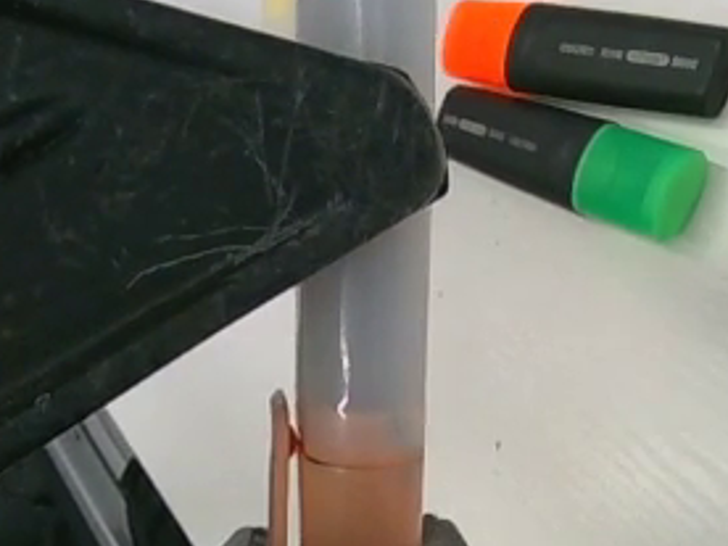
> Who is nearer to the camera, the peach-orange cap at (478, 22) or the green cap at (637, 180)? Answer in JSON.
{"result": "green cap"}
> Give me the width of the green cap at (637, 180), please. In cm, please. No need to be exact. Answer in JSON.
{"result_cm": 3}
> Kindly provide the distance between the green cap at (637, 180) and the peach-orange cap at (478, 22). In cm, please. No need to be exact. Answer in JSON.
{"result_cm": 9}
